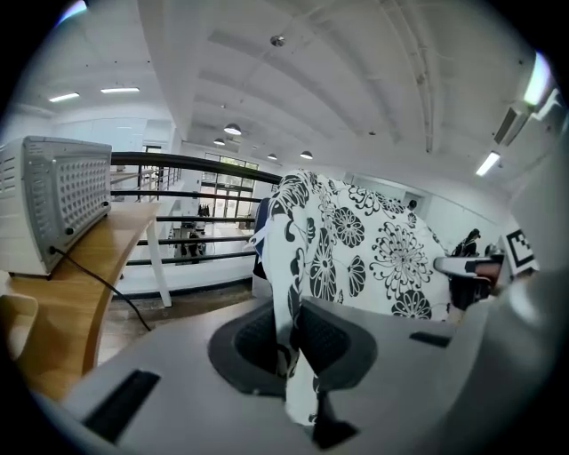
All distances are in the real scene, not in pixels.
> So how far is the spot at column 282, row 211 from the spot at column 295, row 243? Tell me briefly.
Just about 0.026 meters.
> The spot at column 282, row 211 and the spot at column 339, row 234: which is further from the camera? Tell me briefly.
Looks like the spot at column 339, row 234.
> From where this photo was taken, how far away is the spot at column 338, row 205? Tell me briefly.
That's 0.179 meters.
> Can you tell how far the spot at column 351, row 321 is from the camera? Tell me briefly.
It's 0.060 meters away.
